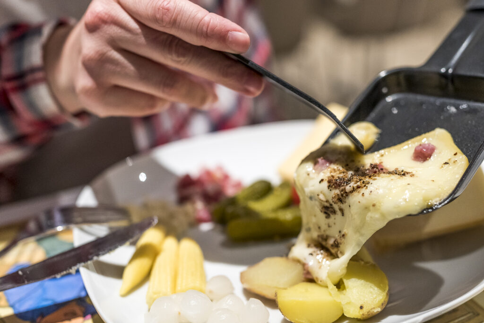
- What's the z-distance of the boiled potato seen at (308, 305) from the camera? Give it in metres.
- About 0.30 m
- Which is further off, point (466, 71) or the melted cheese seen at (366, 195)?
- Point (466, 71)
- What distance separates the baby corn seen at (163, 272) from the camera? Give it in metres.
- About 0.34 m
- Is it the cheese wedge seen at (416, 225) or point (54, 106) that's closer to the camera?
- The cheese wedge seen at (416, 225)
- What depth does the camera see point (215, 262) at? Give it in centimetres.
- About 38 cm
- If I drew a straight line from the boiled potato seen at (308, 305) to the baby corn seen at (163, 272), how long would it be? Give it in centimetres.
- About 10 cm
